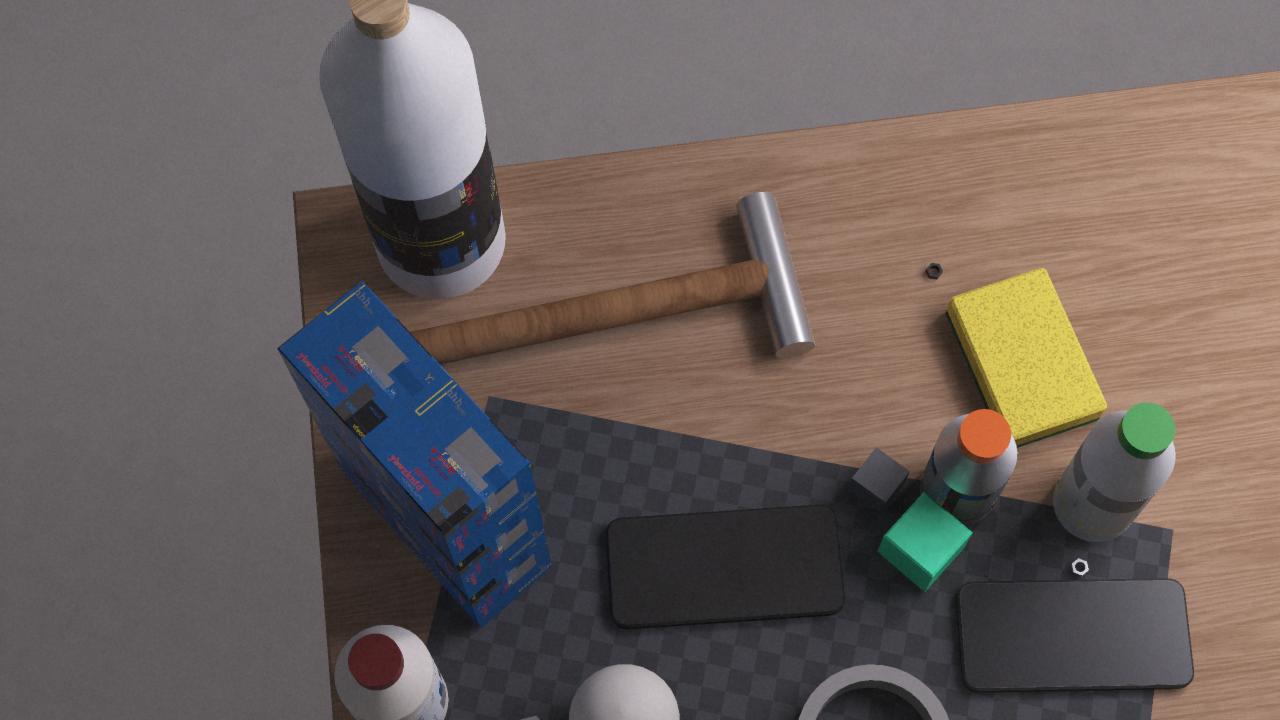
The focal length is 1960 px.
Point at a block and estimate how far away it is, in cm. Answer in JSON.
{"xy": [924, 541], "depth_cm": 120.9}
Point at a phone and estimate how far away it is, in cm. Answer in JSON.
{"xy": [1074, 635], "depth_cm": 121.8}
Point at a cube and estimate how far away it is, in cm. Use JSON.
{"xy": [878, 480], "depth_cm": 123.6}
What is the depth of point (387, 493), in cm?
111.9
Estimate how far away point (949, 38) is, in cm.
243.8
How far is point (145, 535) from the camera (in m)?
2.226
